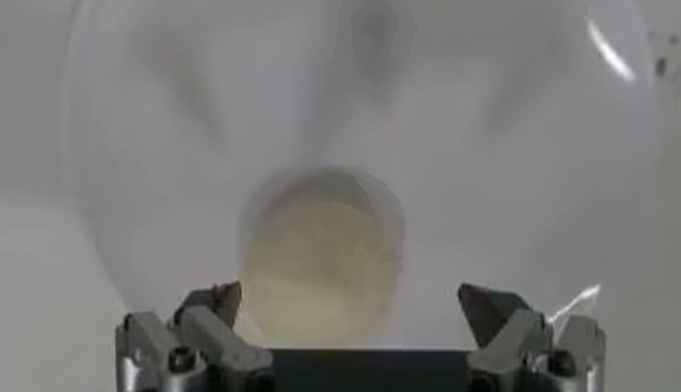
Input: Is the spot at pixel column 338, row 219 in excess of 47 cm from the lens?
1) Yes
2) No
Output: 2)
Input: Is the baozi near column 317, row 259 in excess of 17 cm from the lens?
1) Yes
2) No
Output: 1)
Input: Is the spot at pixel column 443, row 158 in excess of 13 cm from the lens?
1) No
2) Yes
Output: 2)
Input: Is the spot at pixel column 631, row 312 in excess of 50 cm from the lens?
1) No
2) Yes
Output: 1)
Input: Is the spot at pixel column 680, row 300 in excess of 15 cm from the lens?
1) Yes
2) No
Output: 1)
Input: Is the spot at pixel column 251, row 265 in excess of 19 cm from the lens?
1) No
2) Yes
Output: 2)
